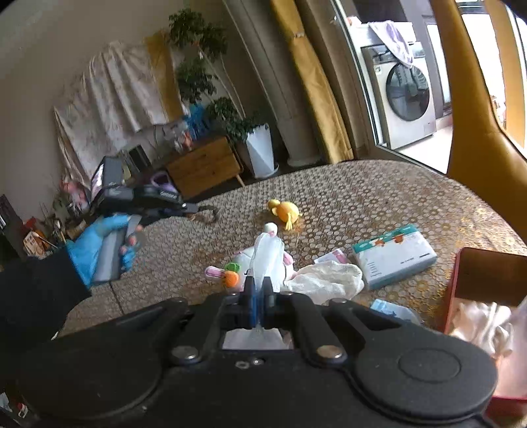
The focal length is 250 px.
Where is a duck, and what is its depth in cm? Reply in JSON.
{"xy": [283, 211], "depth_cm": 52.0}
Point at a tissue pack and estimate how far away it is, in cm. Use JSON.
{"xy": [395, 254], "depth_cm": 32.1}
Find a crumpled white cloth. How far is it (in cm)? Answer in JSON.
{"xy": [329, 280], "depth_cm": 31.2}
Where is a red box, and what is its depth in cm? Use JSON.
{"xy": [461, 280], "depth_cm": 23.7}
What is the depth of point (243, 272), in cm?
33.4
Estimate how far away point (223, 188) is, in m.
1.992
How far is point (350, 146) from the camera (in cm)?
162.9
